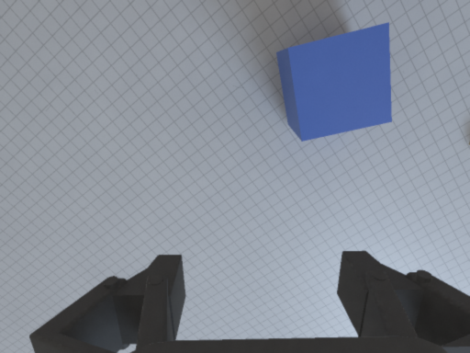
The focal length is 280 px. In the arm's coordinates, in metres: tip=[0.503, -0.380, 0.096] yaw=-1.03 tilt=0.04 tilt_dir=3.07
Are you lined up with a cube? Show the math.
Cube: pixel (337, 83)
Where the gripper would land: (251, 179)
Gap right in the picture ≈ 0.041 m
Gap up in the picture ≈ 0.071 m
Picture right, in the arm's axes = (cos(yaw), sin(yaw)) = (cos(-1.03), sin(-1.03)) = (0.515, -0.857)
Picture up, in the arm's axes = (-sin(yaw), cos(yaw)) = (0.857, 0.515)
Move = gap right * picture right + gap up * picture up = 0.041 * (0.515, -0.857) + 0.071 * (0.857, 0.515) = (0.082, 0.001) m
Target = tip + move = (0.503, -0.380) + (0.082, 0.001) = (0.585, -0.379) m
Distance to move = sqrt(0.082^2 + 0.001^2) = 0.082 m
Lined up (within 0.02 m)? 0.082 >= 0.02, so no
